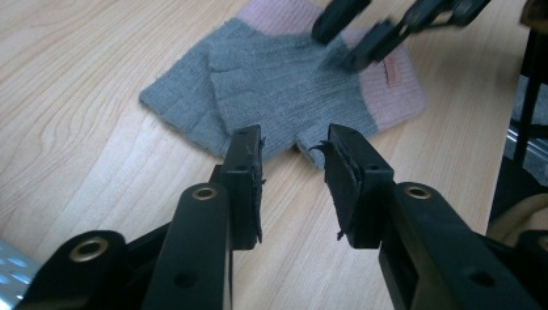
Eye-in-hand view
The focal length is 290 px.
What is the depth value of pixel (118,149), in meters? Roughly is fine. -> around 0.18 meters
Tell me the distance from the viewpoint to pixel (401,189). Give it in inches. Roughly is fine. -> around 3 inches
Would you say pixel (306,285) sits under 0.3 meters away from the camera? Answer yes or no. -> yes
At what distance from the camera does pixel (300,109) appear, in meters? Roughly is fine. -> around 0.20 meters
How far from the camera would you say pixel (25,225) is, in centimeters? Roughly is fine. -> around 16 centimeters
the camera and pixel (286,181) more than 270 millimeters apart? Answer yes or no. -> no
